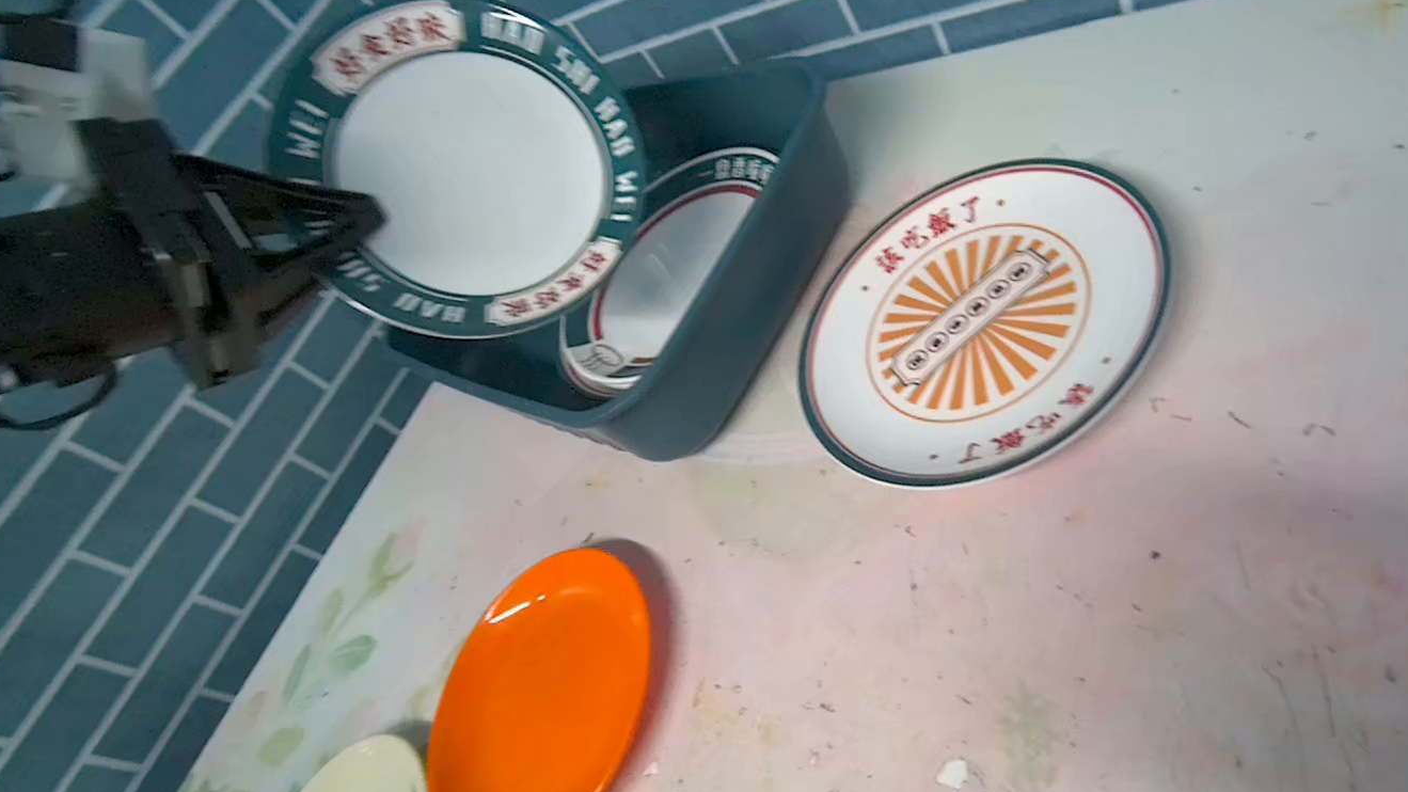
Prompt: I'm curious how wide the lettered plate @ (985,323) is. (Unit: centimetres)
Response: It measures about 17.9 cm.

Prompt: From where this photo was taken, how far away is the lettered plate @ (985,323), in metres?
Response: Somewhere near 0.357 m.

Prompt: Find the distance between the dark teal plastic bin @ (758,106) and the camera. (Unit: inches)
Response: Around 18.7 in.

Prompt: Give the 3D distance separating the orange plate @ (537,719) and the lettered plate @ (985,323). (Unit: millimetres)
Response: Straight line: 302 mm.

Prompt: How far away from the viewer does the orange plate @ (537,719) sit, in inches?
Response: It's roughly 15.1 in from the lens.

